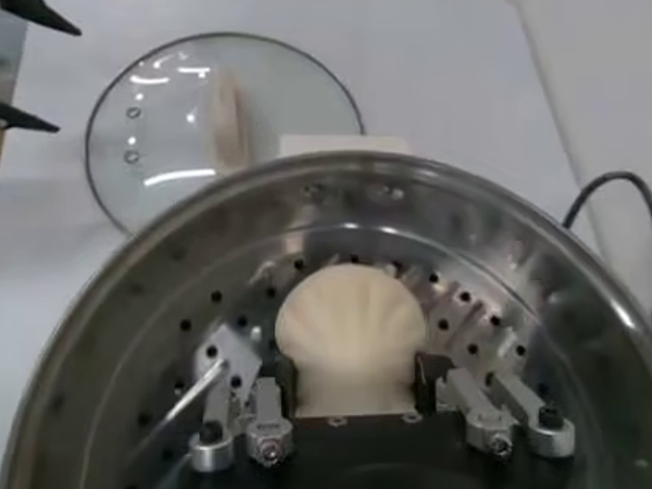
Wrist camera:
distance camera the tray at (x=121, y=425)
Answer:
Approximately 27.0 centimetres.
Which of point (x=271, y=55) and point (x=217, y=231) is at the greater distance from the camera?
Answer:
Point (x=271, y=55).
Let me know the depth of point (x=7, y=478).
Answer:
Approximately 19.5 centimetres.
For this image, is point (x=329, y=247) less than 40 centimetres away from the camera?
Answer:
Yes.
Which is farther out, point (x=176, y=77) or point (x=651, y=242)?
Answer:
Point (x=176, y=77).
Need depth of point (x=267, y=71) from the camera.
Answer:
Approximately 57.2 centimetres.
